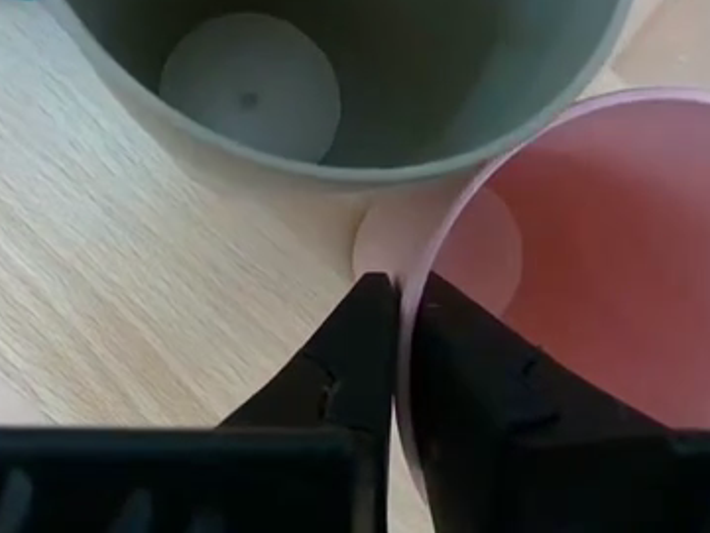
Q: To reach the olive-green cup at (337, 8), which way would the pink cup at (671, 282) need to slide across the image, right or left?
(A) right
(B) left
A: (B) left
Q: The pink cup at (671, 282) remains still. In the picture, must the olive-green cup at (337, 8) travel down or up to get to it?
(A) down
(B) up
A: (A) down
